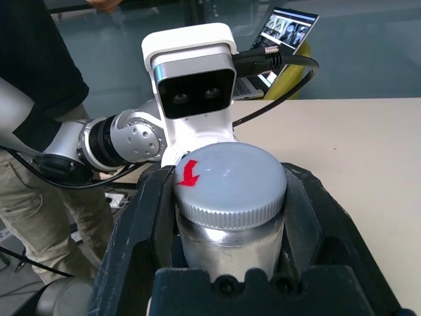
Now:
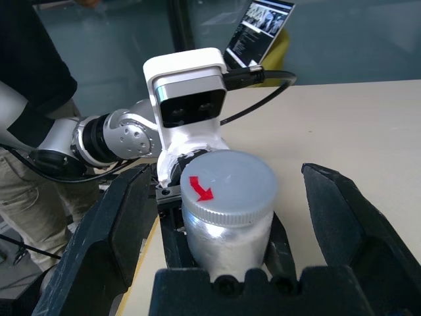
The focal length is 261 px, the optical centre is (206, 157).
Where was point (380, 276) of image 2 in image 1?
on the gripper
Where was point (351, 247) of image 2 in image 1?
on the gripper
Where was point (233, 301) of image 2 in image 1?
on the gripper
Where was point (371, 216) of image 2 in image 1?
on the gripper
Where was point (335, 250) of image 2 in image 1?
on the gripper
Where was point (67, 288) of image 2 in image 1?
on the gripper
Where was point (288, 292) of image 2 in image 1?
on the gripper
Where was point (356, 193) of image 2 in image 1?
on the gripper
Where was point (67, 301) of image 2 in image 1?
on the gripper
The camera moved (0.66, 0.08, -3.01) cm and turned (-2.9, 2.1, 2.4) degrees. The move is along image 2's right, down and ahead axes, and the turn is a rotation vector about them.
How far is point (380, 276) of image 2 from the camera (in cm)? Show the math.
Match in image 1: it moves with the camera, so can't triangulate
Depth ≈ 7.4 cm
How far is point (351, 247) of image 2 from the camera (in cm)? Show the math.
Match in image 1: it moves with the camera, so can't triangulate
Depth ≈ 8.2 cm
